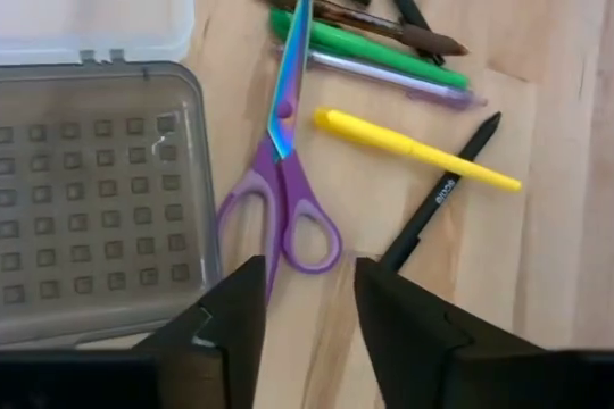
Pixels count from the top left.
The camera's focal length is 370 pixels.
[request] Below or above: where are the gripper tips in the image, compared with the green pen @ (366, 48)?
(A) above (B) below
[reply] B
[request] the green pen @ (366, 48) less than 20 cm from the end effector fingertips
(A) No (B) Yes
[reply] B
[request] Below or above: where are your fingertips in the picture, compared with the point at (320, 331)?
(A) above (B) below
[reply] A
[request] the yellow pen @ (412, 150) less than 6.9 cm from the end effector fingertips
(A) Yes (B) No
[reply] B
